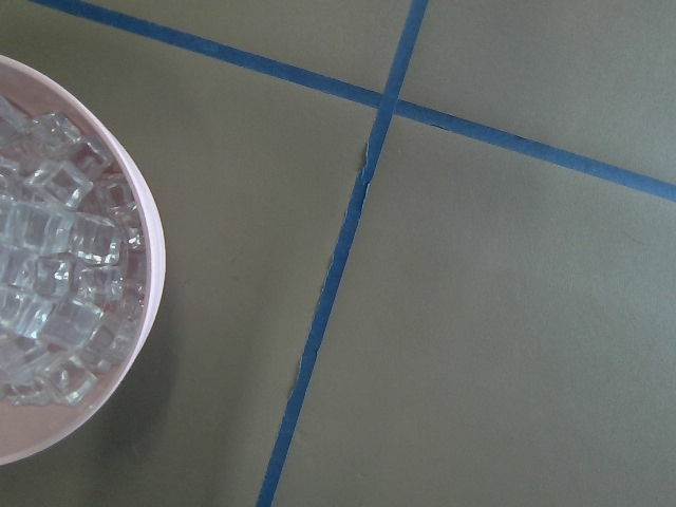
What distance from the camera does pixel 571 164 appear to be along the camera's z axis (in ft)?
1.052

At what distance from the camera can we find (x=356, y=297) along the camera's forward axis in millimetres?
325

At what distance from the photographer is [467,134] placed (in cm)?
31.9

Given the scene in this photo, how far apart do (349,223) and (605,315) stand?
0.598 ft

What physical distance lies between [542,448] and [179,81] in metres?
0.343

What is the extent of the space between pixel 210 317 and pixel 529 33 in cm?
27.9

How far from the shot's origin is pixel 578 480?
33.2cm

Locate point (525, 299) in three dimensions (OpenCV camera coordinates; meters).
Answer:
(0.124, 0.032, 0.325)

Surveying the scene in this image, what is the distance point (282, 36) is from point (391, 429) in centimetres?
26.9

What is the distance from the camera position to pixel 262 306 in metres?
0.325

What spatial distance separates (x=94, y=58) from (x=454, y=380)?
0.317 metres

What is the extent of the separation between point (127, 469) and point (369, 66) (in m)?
0.314

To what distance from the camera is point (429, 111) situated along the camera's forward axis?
0.318 metres

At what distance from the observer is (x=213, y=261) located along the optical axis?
323 millimetres

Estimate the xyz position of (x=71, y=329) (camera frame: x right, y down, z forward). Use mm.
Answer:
(-146, 42, 266)

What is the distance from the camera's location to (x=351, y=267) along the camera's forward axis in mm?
324

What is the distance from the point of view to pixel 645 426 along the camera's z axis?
13.02 inches

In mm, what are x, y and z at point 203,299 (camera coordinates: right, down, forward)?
(-90, 32, 324)
